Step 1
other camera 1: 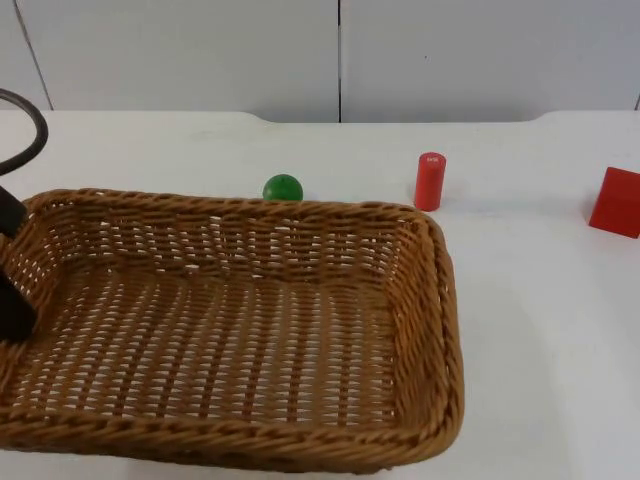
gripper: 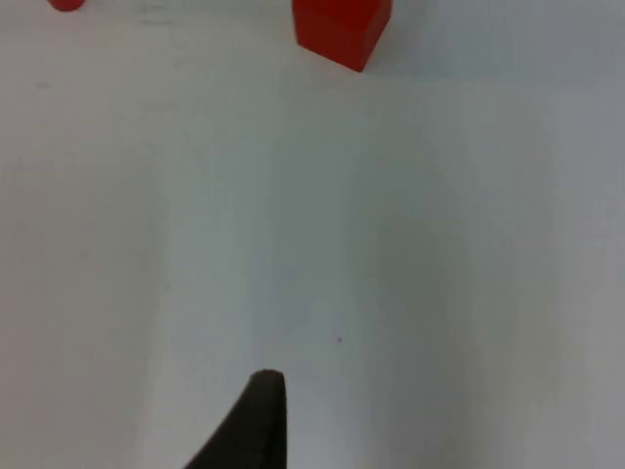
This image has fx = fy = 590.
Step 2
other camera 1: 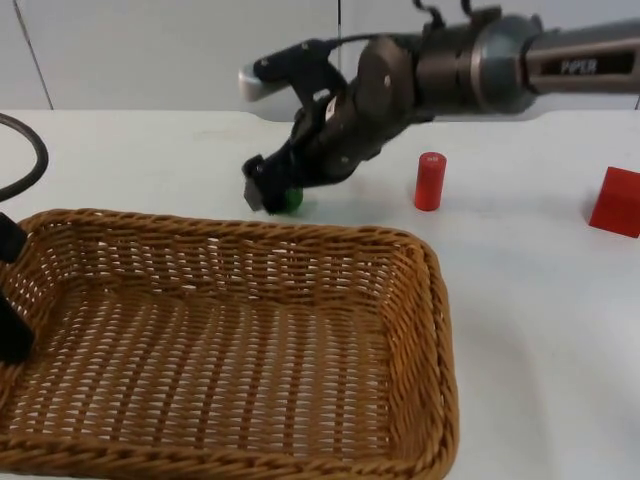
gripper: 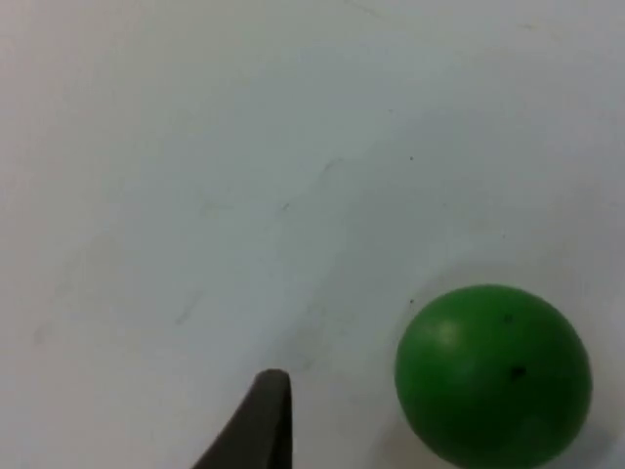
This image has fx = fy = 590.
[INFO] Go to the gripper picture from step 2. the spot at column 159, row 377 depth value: 15.9 centimeters
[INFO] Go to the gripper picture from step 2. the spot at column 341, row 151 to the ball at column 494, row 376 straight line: 8.8 centimeters
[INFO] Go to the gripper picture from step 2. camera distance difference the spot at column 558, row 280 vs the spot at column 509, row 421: 4.3 centimeters
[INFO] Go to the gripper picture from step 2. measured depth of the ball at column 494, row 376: 13.0 centimeters
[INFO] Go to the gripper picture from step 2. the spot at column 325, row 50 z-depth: 20.4 centimeters
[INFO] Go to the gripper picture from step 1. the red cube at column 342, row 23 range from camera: 36.4 centimeters
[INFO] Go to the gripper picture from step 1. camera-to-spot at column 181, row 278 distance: 37.5 centimeters
